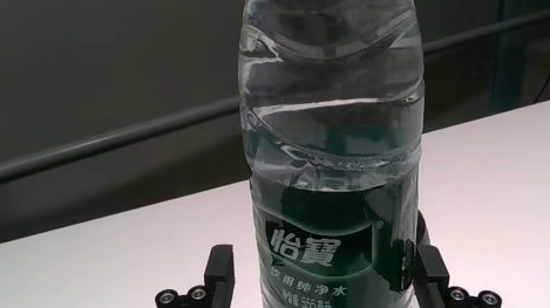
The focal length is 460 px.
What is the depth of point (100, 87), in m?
0.743
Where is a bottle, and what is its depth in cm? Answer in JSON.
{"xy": [331, 55], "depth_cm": 11.8}
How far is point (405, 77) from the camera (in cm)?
12.4
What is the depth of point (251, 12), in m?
0.127
